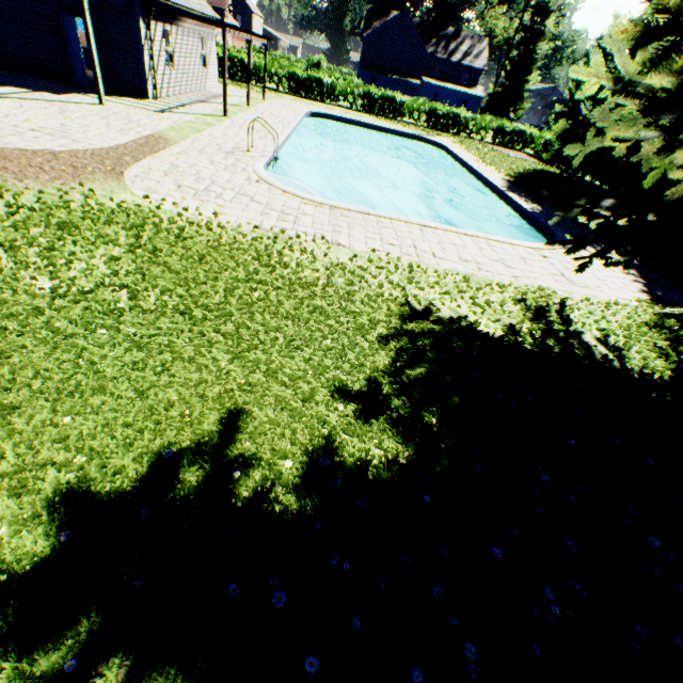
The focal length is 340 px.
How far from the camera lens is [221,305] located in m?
4.57

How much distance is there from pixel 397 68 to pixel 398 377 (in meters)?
70.6

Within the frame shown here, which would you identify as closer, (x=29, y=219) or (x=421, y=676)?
(x=421, y=676)

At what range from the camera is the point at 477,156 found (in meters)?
22.5

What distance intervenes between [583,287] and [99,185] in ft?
35.4

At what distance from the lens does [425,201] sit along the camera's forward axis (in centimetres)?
2161

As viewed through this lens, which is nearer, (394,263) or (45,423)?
(45,423)

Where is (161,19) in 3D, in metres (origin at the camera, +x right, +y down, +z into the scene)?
(-7.75, -13.86, 14.71)

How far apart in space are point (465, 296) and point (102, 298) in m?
5.74

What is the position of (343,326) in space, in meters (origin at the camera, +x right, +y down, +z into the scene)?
(0.02, -0.22, 4.80)

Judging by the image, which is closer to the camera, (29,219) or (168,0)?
(29,219)

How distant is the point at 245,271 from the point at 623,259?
20.3 ft

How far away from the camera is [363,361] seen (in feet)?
14.2

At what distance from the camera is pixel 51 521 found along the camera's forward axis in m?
2.37

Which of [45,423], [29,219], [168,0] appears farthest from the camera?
[168,0]

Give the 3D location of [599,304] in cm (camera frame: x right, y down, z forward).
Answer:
(560, -80, 742)

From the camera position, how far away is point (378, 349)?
4641 mm

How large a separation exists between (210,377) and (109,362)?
102 cm

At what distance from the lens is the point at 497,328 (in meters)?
5.62

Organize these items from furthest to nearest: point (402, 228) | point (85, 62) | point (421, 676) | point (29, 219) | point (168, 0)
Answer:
point (85, 62) → point (168, 0) → point (402, 228) → point (29, 219) → point (421, 676)

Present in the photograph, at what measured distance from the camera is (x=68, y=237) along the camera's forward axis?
5.22 meters

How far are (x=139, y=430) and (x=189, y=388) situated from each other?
0.61m

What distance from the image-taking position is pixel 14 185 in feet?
20.2
